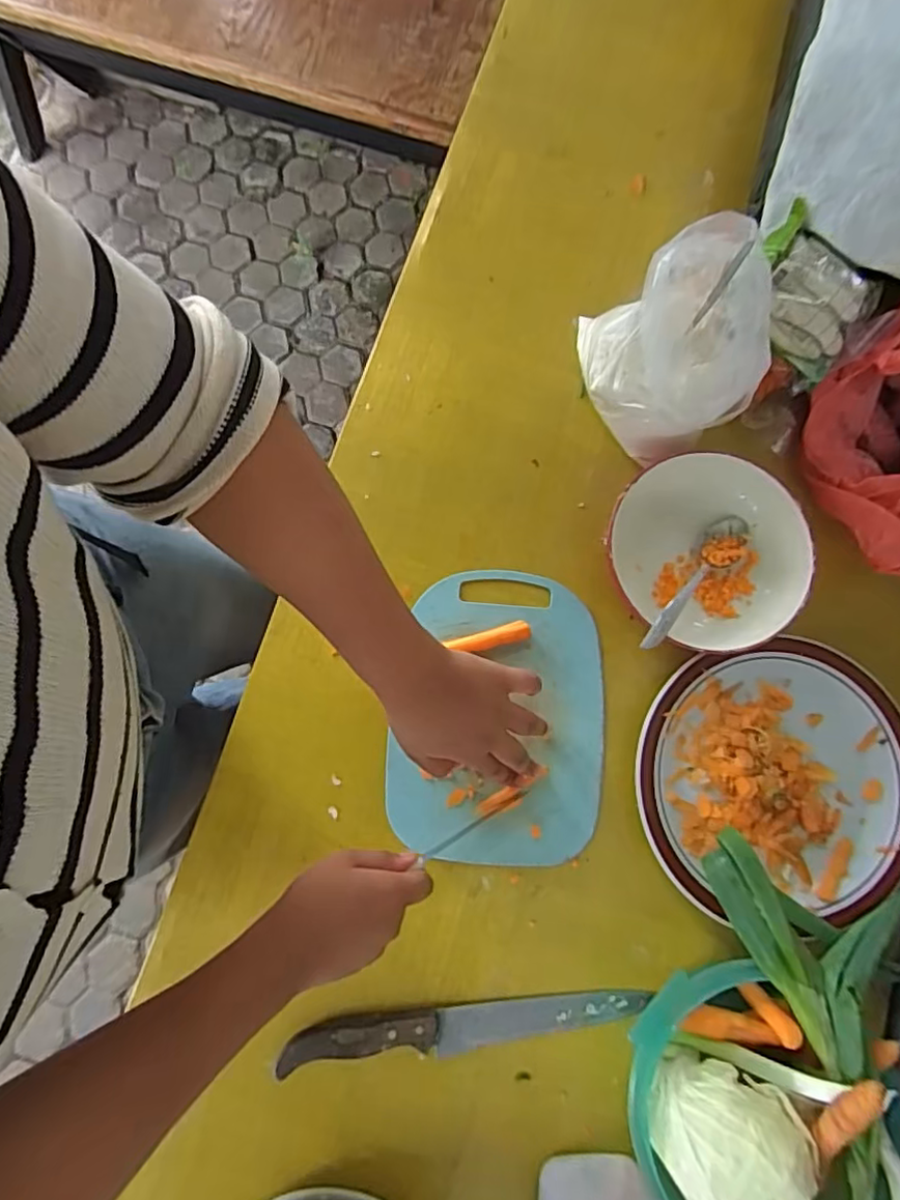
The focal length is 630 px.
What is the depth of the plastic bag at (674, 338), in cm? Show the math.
Opposite edges: (586, 396), (772, 280)
Real size across the line of sight ~ 18.5 cm
Size in the image = sqrt((772 - 586)**2 + (396 - 280)**2) = 219 px
Distance from the camera = focal length * real size / size in the image = 630 * 18.5 / 219 = 53.2 cm
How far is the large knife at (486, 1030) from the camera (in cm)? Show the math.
Opposite edges: (281, 1052), (648, 1002)
Real size across the line of sight ~ 29.3 cm
Size in the image = sqrt((648 - 281)**2 + (1052 - 1002)**2) = 370 px
Distance from the camera = focal length * real size / size in the image = 630 * 29.3 / 370 = 49.9 cm
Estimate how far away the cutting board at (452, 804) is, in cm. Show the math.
Opposite edges: (494, 570), (494, 866)
Real size across the line of sight ~ 25.9 cm
Size in the image = 866 - 570 = 296 px
Distance from the camera = focal length * real size / size in the image = 630 * 25.9 / 296 = 55.1 cm
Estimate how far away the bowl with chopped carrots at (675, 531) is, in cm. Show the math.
Opposite edges: (609, 552), (815, 552)
Real size across the line of sight ~ 18.0 cm
Size in the image = 815 - 609 = 206 px
Distance from the camera = focal length * real size / size in the image = 630 * 18.0 / 206 = 55.0 cm
